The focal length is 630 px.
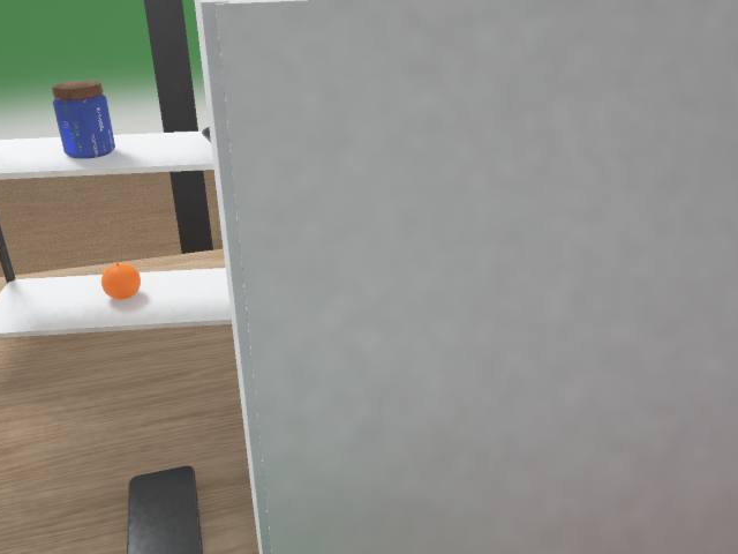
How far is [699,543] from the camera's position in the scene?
0.46 meters

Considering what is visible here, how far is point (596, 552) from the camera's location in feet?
1.41

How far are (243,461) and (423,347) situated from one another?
0.45m

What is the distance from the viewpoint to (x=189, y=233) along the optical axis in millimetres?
2746

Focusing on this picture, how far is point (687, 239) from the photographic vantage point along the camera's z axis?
327mm

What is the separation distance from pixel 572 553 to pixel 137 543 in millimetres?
399

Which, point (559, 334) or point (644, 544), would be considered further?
point (644, 544)

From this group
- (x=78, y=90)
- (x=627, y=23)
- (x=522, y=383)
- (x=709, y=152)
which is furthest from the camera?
(x=78, y=90)

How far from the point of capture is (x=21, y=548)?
1.942 ft

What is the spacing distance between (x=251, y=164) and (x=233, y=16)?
5.5cm

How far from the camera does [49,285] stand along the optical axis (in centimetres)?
105.2

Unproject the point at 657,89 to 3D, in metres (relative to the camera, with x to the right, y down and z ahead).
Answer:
(0.127, -0.082, 0.284)

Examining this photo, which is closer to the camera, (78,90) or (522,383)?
(522,383)

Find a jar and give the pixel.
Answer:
(83, 119)

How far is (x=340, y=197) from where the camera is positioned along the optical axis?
26.8cm

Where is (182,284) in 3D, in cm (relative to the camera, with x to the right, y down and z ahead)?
(-31.8, 1.3, 105.7)

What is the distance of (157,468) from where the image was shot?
689mm

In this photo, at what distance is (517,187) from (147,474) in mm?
552
